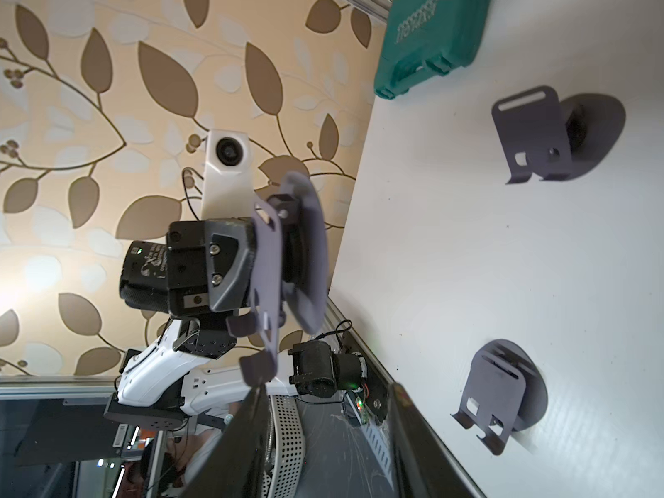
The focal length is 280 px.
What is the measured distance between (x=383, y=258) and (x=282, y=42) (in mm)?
536

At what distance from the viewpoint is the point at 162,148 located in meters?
0.639

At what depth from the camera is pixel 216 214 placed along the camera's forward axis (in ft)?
0.797

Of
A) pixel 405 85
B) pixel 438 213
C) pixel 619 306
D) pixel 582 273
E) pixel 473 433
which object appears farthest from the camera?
pixel 405 85

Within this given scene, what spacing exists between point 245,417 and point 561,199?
34.8cm

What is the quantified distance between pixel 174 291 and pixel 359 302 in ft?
1.550

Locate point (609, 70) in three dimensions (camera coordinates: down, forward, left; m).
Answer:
(-0.159, 0.268, -0.264)

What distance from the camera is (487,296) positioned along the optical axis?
1.161 feet

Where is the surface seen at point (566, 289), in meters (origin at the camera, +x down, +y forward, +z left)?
(0.036, 0.278, -0.229)

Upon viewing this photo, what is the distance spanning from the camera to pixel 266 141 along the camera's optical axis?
2.309ft

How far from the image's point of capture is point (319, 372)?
0.506 meters

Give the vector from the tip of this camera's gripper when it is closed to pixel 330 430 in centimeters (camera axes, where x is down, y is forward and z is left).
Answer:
(35.0, 57.1, 0.2)

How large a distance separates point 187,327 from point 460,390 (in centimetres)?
36.6

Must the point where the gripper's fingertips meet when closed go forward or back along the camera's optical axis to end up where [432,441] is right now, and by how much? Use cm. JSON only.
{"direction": "back", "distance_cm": 2.4}

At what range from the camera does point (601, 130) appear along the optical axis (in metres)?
0.267

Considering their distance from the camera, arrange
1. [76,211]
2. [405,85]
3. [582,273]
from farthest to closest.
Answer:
[76,211] > [405,85] > [582,273]

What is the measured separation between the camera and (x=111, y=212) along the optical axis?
63.9cm

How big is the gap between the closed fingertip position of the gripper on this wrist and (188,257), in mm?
180

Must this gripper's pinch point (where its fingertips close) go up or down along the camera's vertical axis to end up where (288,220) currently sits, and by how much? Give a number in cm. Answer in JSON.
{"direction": "up", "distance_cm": 6.2}

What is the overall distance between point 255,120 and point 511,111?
0.579 m

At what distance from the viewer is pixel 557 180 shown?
29.8 centimetres

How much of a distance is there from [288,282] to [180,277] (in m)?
0.124

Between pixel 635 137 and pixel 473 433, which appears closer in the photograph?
pixel 635 137

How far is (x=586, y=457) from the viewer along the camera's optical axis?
0.249m

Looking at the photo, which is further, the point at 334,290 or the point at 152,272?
the point at 334,290

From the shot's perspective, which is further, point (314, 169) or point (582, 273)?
point (314, 169)

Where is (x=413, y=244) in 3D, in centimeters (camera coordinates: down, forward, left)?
(-0.8, 49.7, -14.3)
